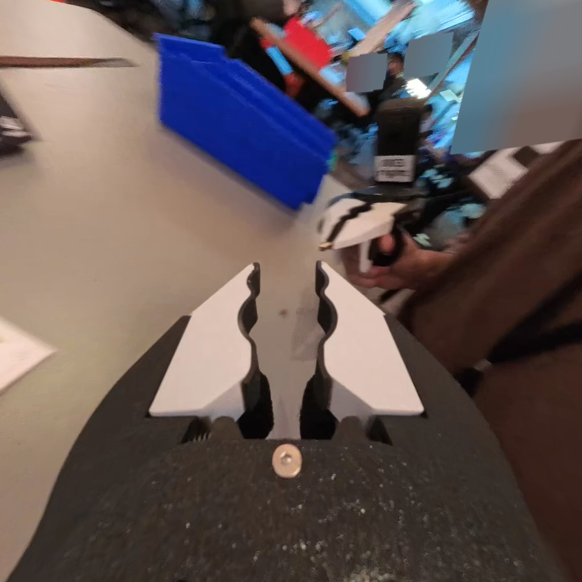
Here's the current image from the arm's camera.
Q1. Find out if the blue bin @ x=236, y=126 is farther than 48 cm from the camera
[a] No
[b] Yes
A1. [a]

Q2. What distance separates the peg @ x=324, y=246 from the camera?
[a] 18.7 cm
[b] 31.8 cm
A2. [a]

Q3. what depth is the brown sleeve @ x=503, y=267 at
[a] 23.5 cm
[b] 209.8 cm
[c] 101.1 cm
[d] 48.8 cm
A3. [a]

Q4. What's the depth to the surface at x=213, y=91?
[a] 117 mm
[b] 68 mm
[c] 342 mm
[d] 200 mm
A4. [c]

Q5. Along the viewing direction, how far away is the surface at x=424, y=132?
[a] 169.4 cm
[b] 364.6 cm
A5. [b]

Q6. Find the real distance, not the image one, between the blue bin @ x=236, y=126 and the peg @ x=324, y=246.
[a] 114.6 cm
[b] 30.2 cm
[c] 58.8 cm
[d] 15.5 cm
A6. [b]

